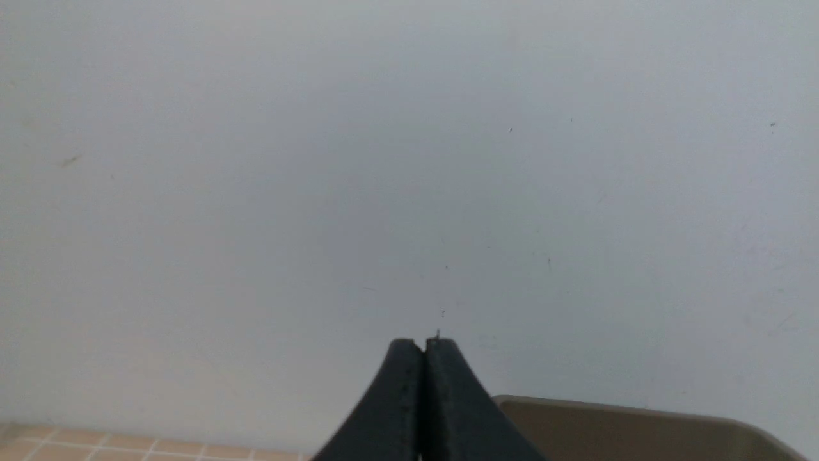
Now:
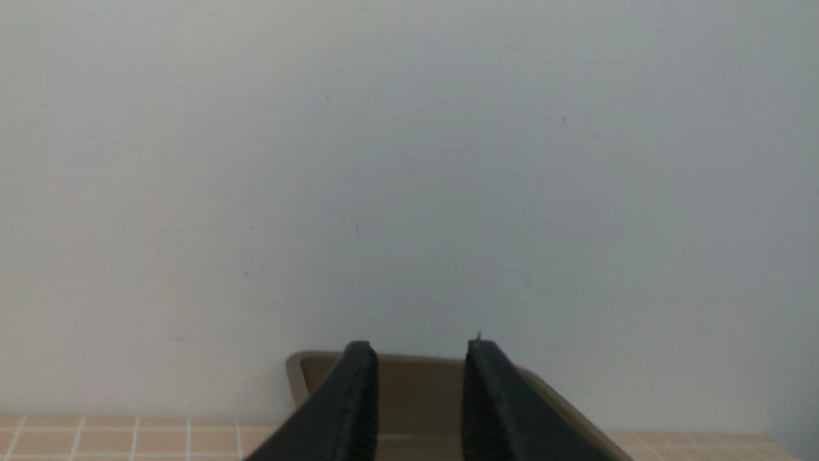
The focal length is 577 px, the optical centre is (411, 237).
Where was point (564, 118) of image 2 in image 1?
[777, 143]
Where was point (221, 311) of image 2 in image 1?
hidden
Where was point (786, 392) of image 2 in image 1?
out of view
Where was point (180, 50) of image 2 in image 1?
[384, 127]
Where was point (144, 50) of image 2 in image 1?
[354, 131]
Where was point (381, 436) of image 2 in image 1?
on the gripper
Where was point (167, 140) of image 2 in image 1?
[375, 208]
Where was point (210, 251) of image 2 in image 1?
[415, 309]
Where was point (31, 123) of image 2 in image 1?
[266, 204]
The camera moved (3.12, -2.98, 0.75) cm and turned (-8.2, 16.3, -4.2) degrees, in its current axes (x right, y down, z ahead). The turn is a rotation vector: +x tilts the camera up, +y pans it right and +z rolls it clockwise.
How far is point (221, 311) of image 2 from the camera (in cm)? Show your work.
In image 1: hidden, so can't triangulate
Depth by eye: about 59.9 cm
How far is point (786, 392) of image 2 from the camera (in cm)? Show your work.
In image 1: out of view, so can't triangulate
Depth by eye: about 86.6 cm
